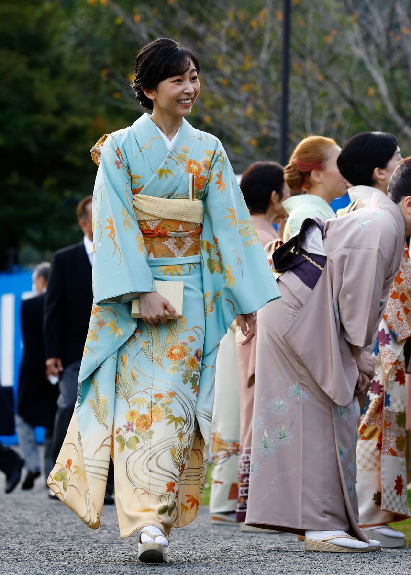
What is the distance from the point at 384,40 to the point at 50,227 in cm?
3142

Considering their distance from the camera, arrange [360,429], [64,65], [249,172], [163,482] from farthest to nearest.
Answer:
[64,65] > [249,172] > [360,429] > [163,482]

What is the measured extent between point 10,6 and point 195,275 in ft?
147

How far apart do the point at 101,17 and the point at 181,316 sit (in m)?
42.6

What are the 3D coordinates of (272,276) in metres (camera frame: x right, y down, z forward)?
(0.29, -0.05, 7.77)

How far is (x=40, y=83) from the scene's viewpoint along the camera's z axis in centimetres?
4997

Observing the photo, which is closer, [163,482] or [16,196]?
[163,482]

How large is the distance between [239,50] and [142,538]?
22966 mm

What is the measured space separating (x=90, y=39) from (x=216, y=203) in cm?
4397

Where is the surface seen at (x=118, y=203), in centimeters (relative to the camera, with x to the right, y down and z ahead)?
(-36, -35, 744)

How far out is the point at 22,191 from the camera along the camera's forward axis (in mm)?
51219

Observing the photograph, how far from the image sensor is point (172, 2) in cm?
2592

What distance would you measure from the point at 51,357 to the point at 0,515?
2.23 m

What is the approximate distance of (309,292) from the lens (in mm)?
8062

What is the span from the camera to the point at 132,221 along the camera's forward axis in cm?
745

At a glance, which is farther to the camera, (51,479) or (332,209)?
(332,209)

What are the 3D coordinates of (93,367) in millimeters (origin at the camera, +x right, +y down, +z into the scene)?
(-461, 328, 7398)

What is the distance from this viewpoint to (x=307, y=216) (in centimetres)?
959

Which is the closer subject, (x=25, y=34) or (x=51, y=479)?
(x=51, y=479)

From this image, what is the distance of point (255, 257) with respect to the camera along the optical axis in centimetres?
787

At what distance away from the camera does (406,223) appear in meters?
8.30

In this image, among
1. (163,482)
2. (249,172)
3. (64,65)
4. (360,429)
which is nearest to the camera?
(163,482)

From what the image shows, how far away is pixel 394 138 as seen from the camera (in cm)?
897
